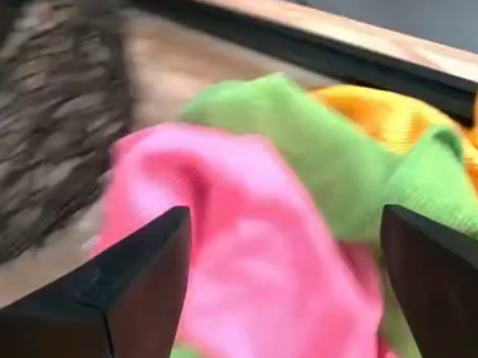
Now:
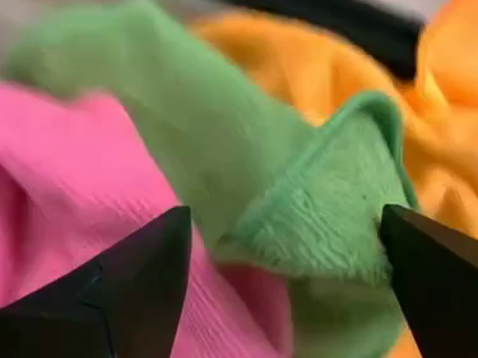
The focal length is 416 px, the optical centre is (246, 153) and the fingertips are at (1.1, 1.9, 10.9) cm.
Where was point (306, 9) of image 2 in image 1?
[393, 82]
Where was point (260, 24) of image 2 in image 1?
[358, 91]
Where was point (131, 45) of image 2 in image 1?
[268, 104]
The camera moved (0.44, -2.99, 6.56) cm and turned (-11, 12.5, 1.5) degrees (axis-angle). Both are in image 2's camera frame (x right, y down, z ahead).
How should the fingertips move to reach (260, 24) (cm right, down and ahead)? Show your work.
Match in image 1: (358, 91)
Lens distortion: small
Without the rotation = (358, 91) rotated by (11, -12.5, -1.5) degrees = (265, 7)
Parallax in y = 7 - 24 = -17 px
Pixels from centre = 7 - 153 = -146 px
Depth = (focal length * move down - pixels from centre * move ahead) / parallax = (416 * (-2.99) - (-146) * 6.56) / (-17) = (-1243.84 - (-957.76)) / (-17) = -286.08 / (-17) = 16.8 cm
Right of the camera = (x - centre x) * depth / focal length = (260 - 246) * 16.8 / 416 = 0.6 cm
Down from the camera = (y - centre y) * depth / focal length = (24 - 153) * 16.8 / 416 = -5.2 cm
Offset = (right, down, depth) - fingertips = (0.6, -5.2, 16.8) - (1.1, 1.9, 10.9) = (-0.5, -7.1, 5.9) cm
Would closing now pinch that exact spot? no
